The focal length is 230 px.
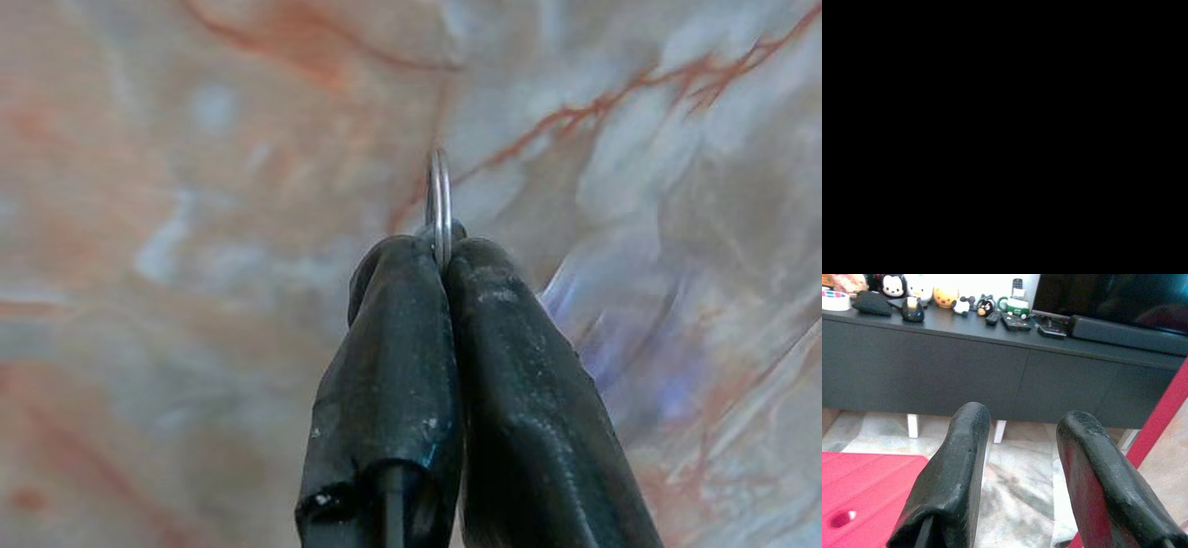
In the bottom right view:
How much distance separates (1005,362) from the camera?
0.83 metres

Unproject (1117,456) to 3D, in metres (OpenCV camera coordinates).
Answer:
(0.031, 0.014, 0.065)

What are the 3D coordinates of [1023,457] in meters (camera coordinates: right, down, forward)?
(0.075, 0.238, 1.128)

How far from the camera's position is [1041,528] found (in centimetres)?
86.4

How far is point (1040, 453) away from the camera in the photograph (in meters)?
1.17

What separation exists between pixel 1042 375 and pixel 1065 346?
0.13m

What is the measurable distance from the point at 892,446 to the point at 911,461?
0.67 m

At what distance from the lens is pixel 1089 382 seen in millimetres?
923

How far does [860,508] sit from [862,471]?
0.246 feet

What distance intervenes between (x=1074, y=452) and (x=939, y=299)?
1023mm

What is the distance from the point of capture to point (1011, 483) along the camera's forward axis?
3.270 feet

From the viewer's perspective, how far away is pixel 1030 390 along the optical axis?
0.91m

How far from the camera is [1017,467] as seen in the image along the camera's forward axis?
1.07 meters

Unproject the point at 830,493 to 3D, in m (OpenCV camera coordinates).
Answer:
(-0.284, 0.137, 0.371)

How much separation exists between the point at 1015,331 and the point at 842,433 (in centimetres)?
88.9

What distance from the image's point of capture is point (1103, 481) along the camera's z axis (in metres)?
0.06

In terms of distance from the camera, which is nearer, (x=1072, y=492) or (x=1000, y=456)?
(x=1072, y=492)

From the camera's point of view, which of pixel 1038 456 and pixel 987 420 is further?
pixel 1038 456

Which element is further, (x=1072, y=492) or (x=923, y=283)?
(x=923, y=283)

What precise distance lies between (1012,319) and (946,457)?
0.95 metres

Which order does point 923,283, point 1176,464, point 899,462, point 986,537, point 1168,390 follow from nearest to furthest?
point 1168,390
point 1176,464
point 899,462
point 986,537
point 923,283

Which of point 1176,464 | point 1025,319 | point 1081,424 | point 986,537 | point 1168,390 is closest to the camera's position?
point 1081,424

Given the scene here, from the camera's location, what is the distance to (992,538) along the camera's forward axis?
80.3 cm
